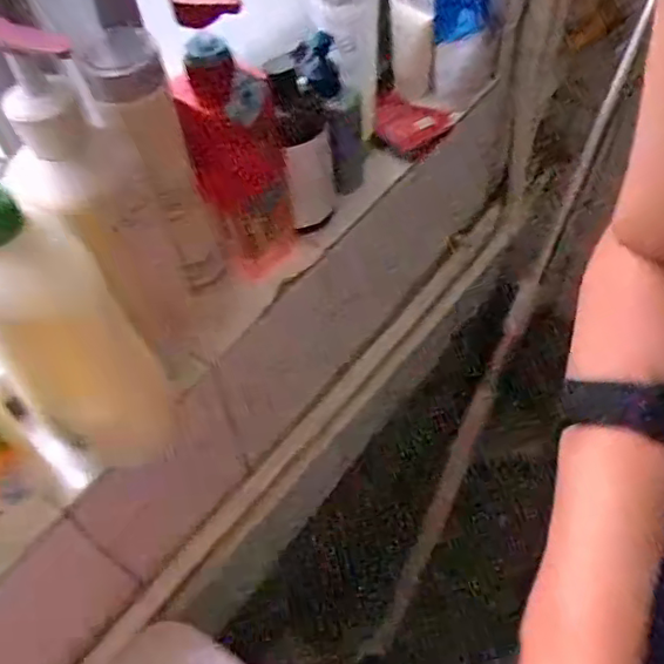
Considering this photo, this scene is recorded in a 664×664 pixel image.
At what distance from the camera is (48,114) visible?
1.187 feet

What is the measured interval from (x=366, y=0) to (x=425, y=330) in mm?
406

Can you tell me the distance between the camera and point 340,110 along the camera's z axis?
623 mm

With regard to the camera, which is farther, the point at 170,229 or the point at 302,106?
the point at 302,106

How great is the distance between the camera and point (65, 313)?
1.287 ft

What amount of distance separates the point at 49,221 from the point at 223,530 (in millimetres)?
429

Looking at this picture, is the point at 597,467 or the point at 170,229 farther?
the point at 170,229

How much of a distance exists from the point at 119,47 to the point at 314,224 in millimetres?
250

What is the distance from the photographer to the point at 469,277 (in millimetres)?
923

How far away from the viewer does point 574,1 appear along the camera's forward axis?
0.71 m

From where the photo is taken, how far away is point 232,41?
654mm

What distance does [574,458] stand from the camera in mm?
341

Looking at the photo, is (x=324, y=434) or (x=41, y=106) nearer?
(x=41, y=106)

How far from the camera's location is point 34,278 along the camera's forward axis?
1.219ft

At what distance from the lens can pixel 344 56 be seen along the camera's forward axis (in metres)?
0.59

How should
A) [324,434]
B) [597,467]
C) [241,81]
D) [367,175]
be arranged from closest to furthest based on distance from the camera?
[597,467]
[241,81]
[367,175]
[324,434]

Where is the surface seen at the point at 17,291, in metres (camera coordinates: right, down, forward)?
(-0.170, -0.022, 0.370)

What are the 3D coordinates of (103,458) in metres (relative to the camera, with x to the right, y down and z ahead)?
(-0.156, 0.086, 0.468)

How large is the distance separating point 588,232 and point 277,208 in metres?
0.35

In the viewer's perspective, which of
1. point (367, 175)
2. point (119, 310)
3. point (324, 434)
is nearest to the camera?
point (119, 310)

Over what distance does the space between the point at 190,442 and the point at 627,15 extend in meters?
0.65

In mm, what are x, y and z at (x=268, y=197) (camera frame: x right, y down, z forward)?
(-54, -113, 577)

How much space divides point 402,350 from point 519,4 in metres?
0.40
